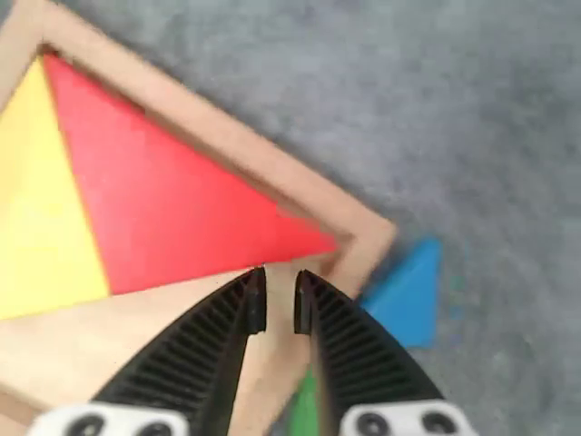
Input: what depth is point (269, 268) at
I need it in cm.
Output: 13.5 cm
Input: Depth estimate for point (119, 141), please. I need it in cm.
Output: 11.7 cm
Input: Length of the straight line joining point (14, 385) and point (413, 23), in cm?
Output: 16.9 cm
